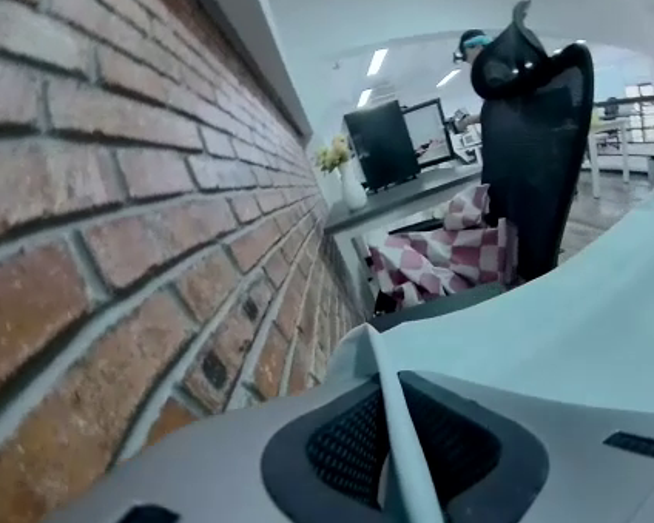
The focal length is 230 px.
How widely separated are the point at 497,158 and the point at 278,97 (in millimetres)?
1070

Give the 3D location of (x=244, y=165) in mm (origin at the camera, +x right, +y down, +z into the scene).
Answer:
(-173, -191, 464)

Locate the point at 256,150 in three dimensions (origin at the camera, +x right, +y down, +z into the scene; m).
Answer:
(-0.191, -0.283, 0.586)

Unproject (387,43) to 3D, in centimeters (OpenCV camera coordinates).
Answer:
(45.2, -213.0, 172.6)

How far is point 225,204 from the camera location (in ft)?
1.11

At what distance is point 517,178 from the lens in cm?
40.2

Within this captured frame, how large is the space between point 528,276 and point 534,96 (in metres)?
0.40

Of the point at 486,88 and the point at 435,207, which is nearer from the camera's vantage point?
the point at 486,88

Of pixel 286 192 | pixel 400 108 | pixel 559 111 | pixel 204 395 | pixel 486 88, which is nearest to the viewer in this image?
pixel 204 395

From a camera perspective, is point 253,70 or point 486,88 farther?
point 253,70

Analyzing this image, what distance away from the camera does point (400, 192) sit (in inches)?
38.11

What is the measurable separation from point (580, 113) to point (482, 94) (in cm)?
39.3

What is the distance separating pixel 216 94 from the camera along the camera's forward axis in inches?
16.23

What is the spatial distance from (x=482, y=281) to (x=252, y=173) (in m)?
0.62

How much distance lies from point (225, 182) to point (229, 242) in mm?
112

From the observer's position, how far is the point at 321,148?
0.92 meters

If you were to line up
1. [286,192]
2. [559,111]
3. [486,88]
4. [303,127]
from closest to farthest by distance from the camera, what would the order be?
[559,111] < [486,88] < [286,192] < [303,127]

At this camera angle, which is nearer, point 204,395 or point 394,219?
point 204,395

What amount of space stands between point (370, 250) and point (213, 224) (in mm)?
503

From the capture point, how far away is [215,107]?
1.291 feet

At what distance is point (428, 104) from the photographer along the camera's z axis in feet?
4.15

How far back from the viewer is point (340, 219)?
884 mm

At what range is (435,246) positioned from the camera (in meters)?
0.64
